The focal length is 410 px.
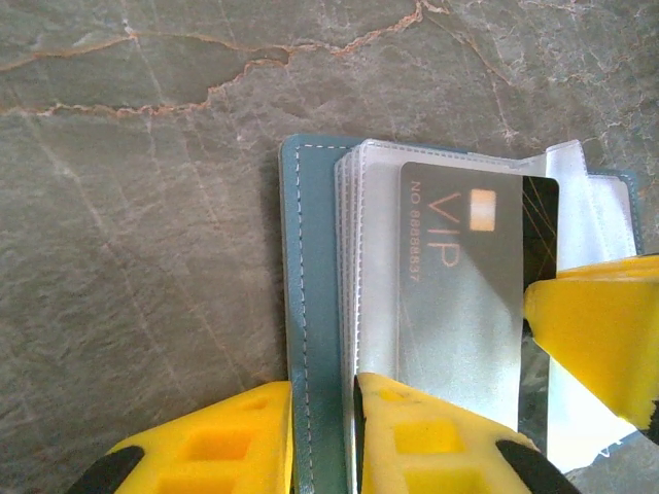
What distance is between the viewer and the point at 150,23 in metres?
0.088

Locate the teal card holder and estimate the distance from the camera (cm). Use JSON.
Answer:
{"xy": [307, 309], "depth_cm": 9.2}

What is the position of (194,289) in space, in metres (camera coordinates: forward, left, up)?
(0.087, 0.028, -0.009)

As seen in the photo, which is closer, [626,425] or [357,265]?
[357,265]

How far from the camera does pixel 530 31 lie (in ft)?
0.505

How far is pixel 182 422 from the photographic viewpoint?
7.1 cm

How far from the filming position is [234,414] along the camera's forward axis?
74 millimetres

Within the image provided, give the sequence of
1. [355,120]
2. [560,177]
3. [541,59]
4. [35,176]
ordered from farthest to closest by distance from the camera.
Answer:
[541,59] → [560,177] → [355,120] → [35,176]

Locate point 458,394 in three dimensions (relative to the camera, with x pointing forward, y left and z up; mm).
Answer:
(104, -35, -38)

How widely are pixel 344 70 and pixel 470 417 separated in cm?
9.1

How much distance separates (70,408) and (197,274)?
3.4 cm

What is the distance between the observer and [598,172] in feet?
0.518

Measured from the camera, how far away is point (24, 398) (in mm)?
72

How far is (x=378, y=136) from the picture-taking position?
11.4 centimetres

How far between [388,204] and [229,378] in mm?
54

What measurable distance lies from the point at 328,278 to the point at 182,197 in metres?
0.037

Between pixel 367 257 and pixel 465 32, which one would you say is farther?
pixel 465 32

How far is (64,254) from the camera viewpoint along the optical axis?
7.7 cm
